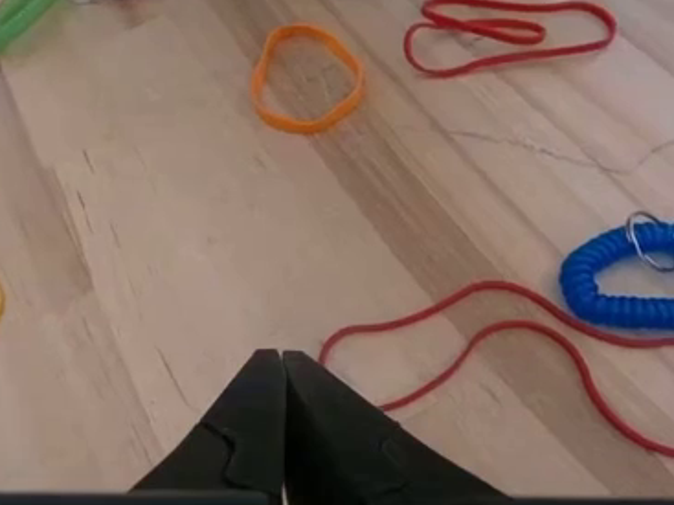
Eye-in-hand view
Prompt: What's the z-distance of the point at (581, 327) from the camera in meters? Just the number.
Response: 0.220

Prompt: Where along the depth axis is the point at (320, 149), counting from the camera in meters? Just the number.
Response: 0.263

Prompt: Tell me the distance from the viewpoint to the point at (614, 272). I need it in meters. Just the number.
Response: 0.230

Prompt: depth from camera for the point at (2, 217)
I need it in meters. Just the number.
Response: 0.248

